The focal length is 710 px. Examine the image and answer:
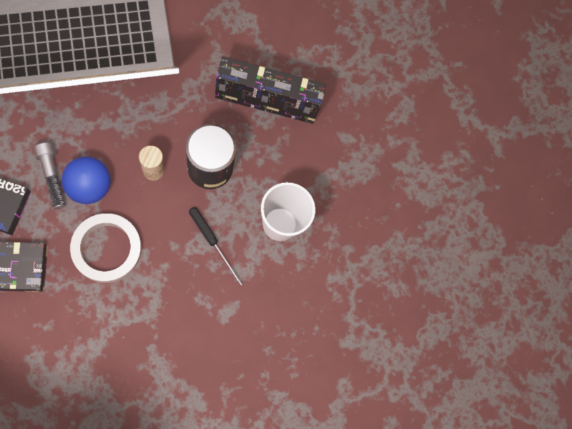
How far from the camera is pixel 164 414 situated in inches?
41.96

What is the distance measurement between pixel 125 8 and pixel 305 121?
35.5 cm

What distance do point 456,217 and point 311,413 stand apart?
1.316 feet

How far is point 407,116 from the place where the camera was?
1.218 meters

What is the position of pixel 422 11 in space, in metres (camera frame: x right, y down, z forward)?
(0.243, -0.362, 1.266)

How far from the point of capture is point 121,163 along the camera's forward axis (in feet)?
3.746

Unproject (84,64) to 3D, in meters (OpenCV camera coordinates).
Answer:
(-0.329, -0.244, 1.157)

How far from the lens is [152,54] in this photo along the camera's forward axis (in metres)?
1.175

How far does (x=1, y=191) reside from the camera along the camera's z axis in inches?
42.59

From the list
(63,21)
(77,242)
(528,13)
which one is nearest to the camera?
(77,242)

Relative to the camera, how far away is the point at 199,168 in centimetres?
104.5

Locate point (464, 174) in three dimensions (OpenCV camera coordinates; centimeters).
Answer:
(30.3, -6.7, 120.7)

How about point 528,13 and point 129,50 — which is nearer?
point 129,50

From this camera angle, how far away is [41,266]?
1.064m

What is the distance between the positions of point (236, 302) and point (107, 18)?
0.517m

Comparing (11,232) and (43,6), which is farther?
(43,6)

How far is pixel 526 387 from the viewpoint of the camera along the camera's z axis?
3.738 ft

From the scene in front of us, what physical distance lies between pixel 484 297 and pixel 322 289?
10.55 inches

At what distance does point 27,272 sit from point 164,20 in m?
0.468

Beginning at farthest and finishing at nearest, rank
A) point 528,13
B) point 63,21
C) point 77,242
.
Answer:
1. point 528,13
2. point 63,21
3. point 77,242

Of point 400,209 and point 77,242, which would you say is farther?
point 400,209

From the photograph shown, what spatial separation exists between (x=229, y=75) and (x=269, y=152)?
0.147 meters

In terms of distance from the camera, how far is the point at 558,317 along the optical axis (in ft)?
3.843
